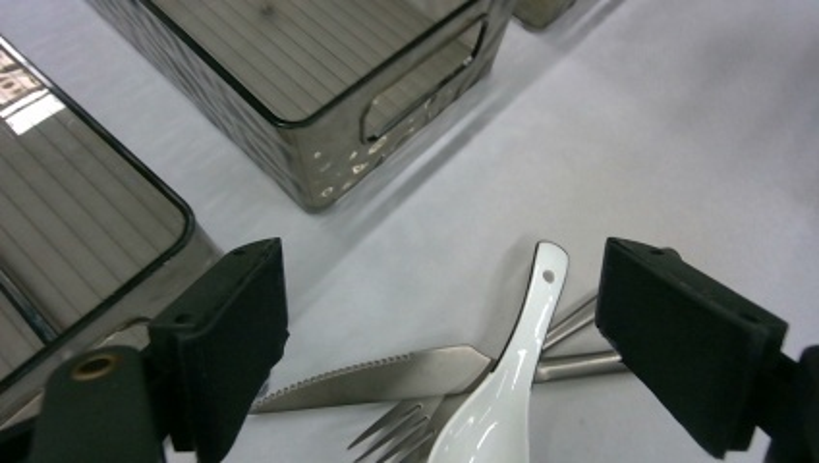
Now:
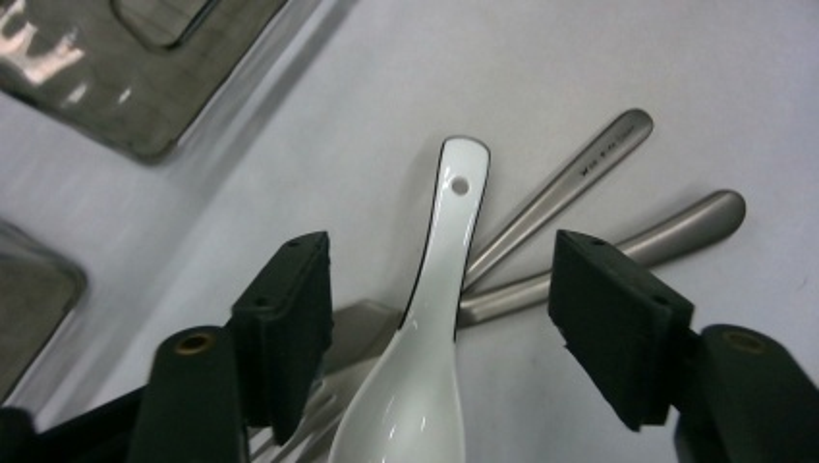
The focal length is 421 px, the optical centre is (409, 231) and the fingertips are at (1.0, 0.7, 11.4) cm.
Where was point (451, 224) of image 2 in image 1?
[540, 302]
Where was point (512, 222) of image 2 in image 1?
[576, 311]
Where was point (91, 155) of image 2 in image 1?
[269, 196]
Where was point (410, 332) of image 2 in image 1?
[499, 376]
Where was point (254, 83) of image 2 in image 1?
[397, 171]
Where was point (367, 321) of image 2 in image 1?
[467, 362]
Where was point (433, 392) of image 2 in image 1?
[509, 428]
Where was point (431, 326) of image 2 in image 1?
[515, 374]
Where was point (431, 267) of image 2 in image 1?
[523, 329]
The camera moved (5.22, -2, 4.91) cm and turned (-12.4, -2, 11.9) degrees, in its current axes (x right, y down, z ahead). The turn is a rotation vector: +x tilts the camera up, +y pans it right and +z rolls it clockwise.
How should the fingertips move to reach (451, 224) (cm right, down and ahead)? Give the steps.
In image 1: (540, 302)
Lens distortion: small
Without the rotation = (540, 302) rotated by (12.4, 2, -11.9) degrees = (558, 181)
Shift in x = 558 - 451 = 107 px
Pixels from centre = 558 - 409 = 149 px
Depth = (focal length * move right - pixels from centre * move ahead) / shift = (421 * 5.22 - 149 * 4.91) / 107 = (2197.62 - 731.59) / 107 = 1466.03 / 107 = 13.7 cm
Right of the camera = (x - centre x) * depth / focal length = (451 - 409) * 13.7 / 421 = 1.4 cm
Down from the camera = (y - centre y) * depth / focal length = (224 - 231) * 13.7 / 421 = -0.2 cm
From the fingertips = (right, down, depth) - fingertips = (1.4, -0.2, 13.7) - (1.0, 0.7, 11.4) = (0.4, -0.9, 2.3) cm
Would closing now pinch that exact spot? no
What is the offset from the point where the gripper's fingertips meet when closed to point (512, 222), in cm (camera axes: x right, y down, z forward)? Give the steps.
In image 1: (576, 311)
Lens distortion: small
Without the rotation = (576, 311) rotated by (12.4, 2, -11.9) degrees = (595, 182)
Shift in x = 595 - 512 = 83 px
Pixels from centre = 595 - 409 = 186 px
Depth = (focal length * move right - pixels from centre * move ahead) / shift = (421 * 5.22 - 186 * 4.91) / 83 = (2197.62 - 913.26) / 83 = 1284.36 / 83 = 15.5 cm
Right of the camera = (x - centre x) * depth / focal length = (512 - 409) * 15.5 / 421 = 3.8 cm
Down from the camera = (y - centre y) * depth / focal length = (222 - 231) * 15.5 / 421 = -0.3 cm
From the fingertips = (right, down, depth) - fingertips = (3.8, -0.3, 15.5) - (1.0, 0.7, 11.4) = (2.8, -1.0, 4.1) cm
Would closing now pinch that exact spot? no
